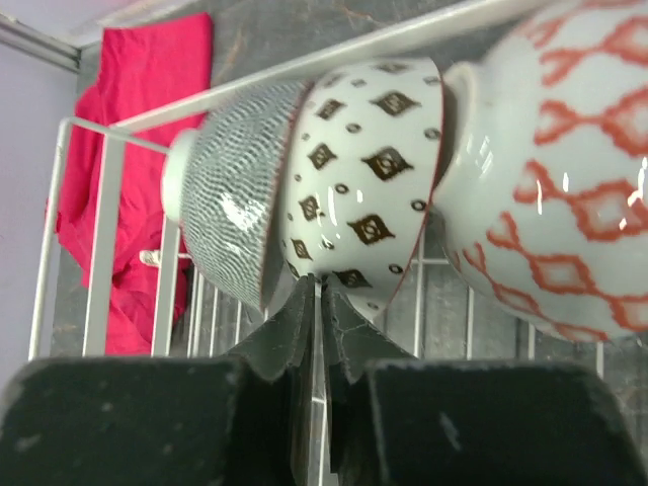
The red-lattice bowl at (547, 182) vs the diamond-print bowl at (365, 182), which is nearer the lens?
The red-lattice bowl.
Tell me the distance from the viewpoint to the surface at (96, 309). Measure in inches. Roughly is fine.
11 in.
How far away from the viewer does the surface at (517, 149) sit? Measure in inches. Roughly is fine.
4 in.
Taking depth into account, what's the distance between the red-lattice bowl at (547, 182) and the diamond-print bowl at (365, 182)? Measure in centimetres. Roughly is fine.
5 cm.
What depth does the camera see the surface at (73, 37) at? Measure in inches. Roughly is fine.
23 in.
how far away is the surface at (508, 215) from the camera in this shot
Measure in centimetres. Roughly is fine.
11 cm.
